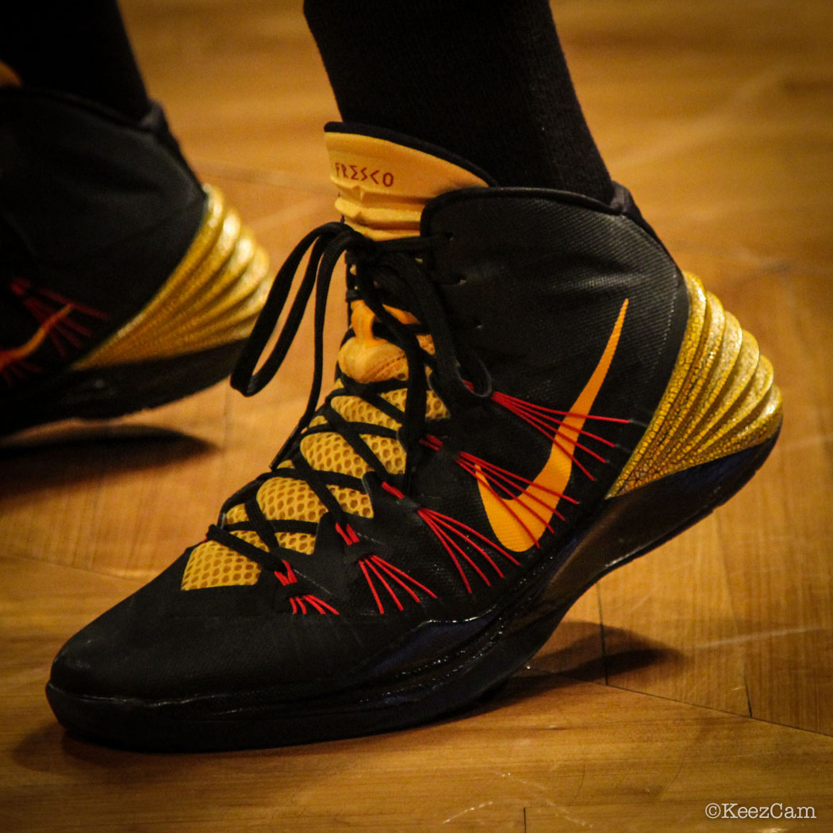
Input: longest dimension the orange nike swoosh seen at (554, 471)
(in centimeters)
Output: ~11.1 cm
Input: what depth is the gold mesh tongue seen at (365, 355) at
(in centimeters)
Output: ~61.1 cm
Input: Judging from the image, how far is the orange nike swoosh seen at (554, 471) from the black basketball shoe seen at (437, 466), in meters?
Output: ~0.047 m
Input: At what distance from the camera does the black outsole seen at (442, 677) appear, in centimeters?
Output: ~59.5 cm
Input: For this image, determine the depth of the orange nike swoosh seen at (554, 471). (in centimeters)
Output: ~59.7 cm
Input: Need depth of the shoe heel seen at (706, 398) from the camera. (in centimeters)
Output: ~60.6 cm
